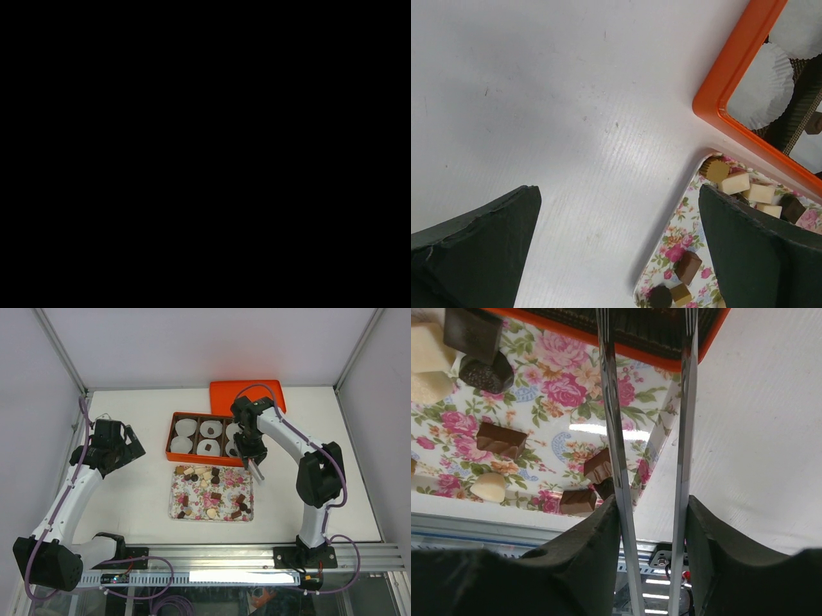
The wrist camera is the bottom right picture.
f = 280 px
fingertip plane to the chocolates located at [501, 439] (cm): 7.9
